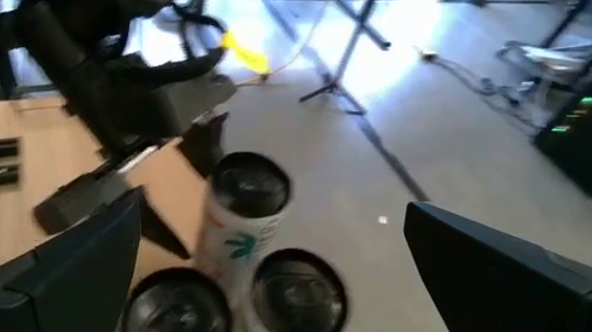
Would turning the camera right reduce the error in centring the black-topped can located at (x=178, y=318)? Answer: no
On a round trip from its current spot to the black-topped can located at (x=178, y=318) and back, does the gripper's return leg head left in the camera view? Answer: no
